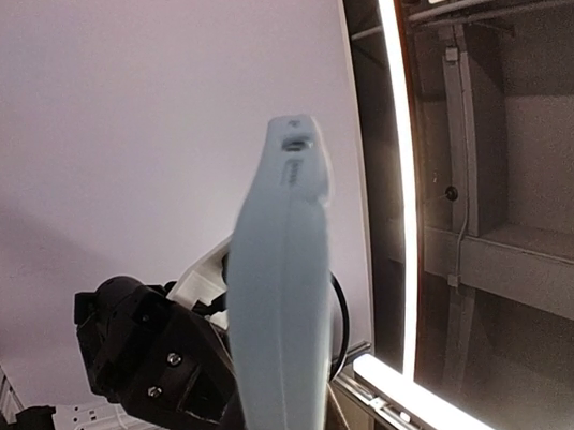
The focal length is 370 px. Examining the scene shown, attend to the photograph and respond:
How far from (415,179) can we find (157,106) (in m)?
1.819

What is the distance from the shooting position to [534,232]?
214.5cm

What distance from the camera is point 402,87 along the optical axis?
1.989 meters

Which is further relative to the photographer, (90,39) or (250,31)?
(250,31)

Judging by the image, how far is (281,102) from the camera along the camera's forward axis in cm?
76.3

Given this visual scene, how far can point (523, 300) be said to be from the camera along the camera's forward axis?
1.938m

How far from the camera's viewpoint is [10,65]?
484 millimetres

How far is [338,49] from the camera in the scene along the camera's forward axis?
0.810m

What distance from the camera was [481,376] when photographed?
2657 mm

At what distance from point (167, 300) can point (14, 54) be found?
61.0 cm

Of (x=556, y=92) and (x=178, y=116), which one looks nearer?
(x=178, y=116)

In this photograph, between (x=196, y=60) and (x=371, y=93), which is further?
(x=371, y=93)

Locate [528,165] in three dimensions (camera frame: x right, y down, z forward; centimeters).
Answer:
(169.1, -34.0, 216.8)

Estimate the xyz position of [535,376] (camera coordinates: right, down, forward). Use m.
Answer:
(1.958, 1.272, 2.227)

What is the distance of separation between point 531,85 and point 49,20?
261.9 centimetres

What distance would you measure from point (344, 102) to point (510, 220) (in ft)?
7.210

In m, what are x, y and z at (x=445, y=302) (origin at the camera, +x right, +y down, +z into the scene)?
(1.252, 0.693, 2.650)

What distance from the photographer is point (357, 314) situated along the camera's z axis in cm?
97.5

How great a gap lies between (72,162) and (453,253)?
7.879ft

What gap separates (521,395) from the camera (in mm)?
2353

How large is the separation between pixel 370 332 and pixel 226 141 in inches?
26.72

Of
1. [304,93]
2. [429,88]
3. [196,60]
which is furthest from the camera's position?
[429,88]

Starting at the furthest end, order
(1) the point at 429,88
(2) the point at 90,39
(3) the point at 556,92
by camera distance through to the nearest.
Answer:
(1) the point at 429,88, (3) the point at 556,92, (2) the point at 90,39
